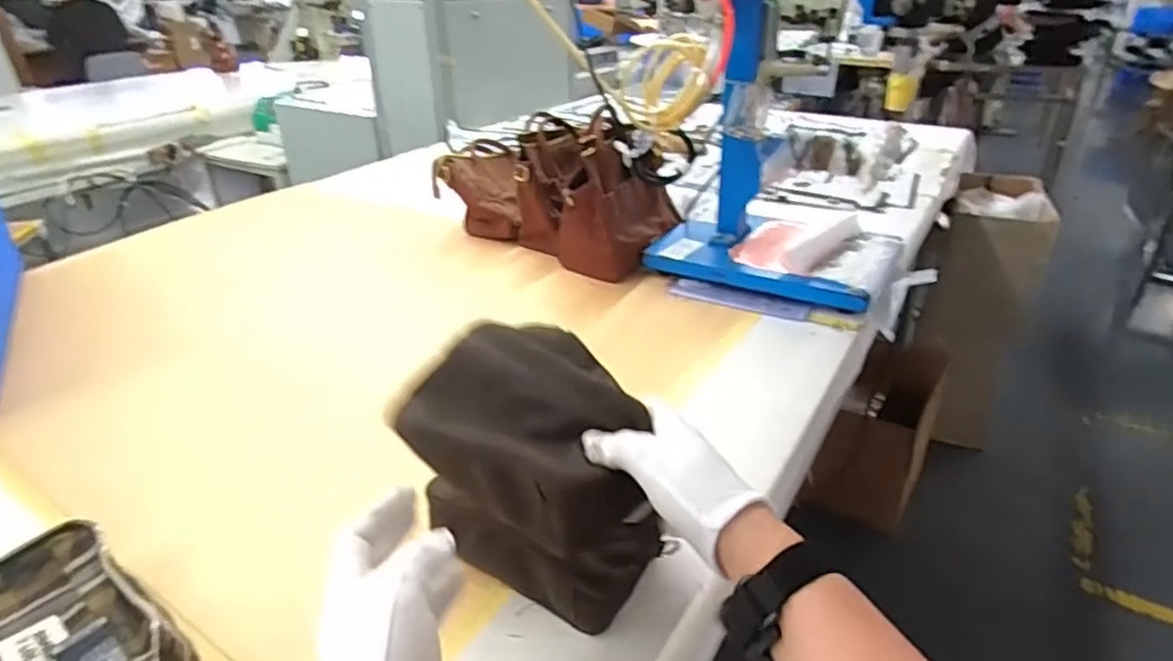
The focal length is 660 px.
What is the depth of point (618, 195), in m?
1.046
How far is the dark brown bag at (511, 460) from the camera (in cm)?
48.8
